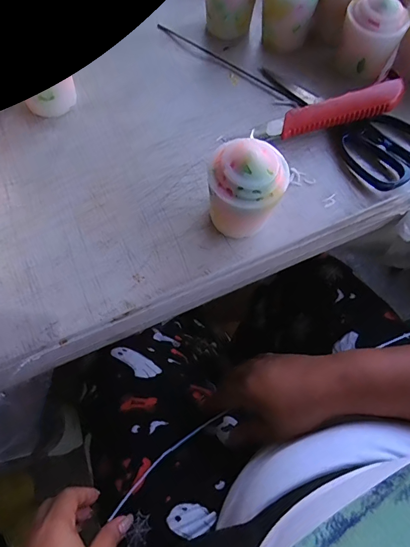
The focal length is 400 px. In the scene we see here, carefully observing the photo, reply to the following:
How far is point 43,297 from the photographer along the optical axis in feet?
1.004

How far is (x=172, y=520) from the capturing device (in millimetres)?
344

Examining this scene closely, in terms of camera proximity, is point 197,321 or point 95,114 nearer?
point 95,114

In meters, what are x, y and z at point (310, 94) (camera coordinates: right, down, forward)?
(0.103, -0.174, 0.387)

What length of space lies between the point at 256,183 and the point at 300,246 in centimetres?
9.3

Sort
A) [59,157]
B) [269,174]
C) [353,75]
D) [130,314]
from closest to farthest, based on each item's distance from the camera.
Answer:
1. [269,174]
2. [130,314]
3. [59,157]
4. [353,75]

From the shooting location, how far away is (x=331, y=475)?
0.293 metres

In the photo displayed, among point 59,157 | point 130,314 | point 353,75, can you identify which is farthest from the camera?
point 353,75

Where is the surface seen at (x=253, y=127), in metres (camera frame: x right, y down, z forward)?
(0.046, -0.138, 0.374)

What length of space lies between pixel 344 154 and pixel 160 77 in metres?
0.201

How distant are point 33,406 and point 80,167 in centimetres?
20.9

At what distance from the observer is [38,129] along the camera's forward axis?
37.7 cm

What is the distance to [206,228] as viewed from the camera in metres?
0.331

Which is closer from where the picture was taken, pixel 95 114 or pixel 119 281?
pixel 119 281

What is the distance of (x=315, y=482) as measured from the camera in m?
0.295

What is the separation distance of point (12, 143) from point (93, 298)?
180mm

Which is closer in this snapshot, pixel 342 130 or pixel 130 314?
pixel 130 314

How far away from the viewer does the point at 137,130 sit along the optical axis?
0.378 meters

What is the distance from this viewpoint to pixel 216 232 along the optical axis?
33.0 centimetres

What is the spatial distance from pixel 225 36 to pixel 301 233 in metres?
0.248

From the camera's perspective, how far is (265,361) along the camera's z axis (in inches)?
14.54

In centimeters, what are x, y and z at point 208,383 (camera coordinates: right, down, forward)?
(0.4, 13.3, 47.7)
